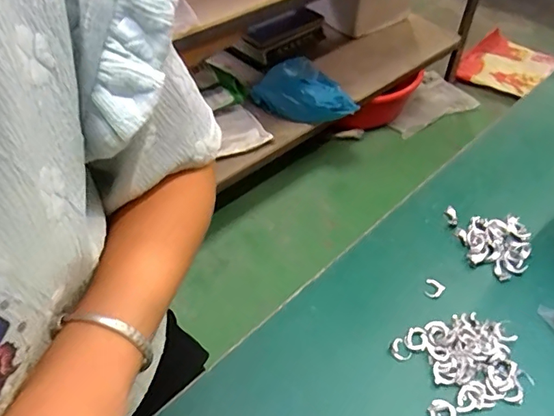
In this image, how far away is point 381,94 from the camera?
1.54 meters

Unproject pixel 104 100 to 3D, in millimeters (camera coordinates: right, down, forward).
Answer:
(-85, -53, 239)

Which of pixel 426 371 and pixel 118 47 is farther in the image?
pixel 426 371

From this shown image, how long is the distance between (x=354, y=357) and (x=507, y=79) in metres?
1.77

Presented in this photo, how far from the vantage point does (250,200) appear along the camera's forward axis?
1.42m

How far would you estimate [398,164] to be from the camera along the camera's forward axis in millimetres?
1514

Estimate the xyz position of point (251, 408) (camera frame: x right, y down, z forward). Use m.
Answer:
(-0.015, 0.117, 0.282)

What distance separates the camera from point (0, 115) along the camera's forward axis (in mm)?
185

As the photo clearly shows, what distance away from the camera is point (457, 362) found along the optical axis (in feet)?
0.98

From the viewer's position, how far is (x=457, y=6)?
2.27 m

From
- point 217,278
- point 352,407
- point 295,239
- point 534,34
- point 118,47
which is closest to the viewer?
point 118,47

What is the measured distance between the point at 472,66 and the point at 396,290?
6.090 ft

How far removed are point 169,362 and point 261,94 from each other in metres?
0.98

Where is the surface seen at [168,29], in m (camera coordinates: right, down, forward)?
(-0.052, -0.086, 0.233)

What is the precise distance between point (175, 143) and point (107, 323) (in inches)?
4.90

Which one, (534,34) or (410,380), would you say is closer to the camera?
(410,380)

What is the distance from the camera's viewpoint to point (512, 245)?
0.37 metres

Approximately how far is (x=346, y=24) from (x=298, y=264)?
88.8cm

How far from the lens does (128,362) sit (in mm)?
269

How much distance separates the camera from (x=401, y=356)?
307 millimetres

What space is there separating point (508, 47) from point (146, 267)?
6.587 feet

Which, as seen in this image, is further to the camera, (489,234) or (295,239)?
(295,239)

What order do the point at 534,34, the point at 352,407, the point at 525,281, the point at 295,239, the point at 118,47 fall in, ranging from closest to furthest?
the point at 118,47 → the point at 352,407 → the point at 525,281 → the point at 295,239 → the point at 534,34
